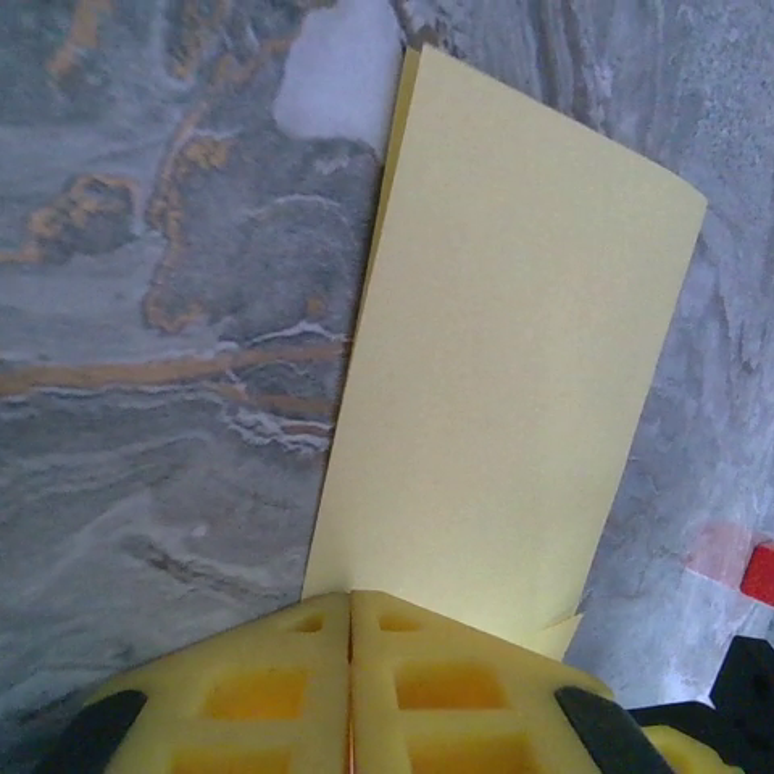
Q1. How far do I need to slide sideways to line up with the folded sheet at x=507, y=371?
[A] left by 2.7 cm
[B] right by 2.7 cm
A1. B

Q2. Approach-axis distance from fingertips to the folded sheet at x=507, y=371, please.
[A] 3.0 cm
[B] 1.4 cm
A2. A

